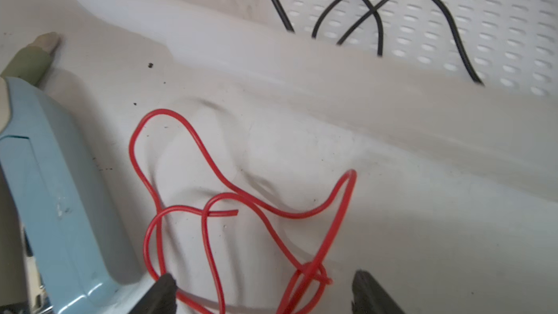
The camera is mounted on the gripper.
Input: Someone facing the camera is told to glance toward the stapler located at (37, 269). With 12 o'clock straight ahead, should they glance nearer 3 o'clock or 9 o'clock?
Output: 3 o'clock
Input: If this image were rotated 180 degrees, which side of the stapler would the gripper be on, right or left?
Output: Left
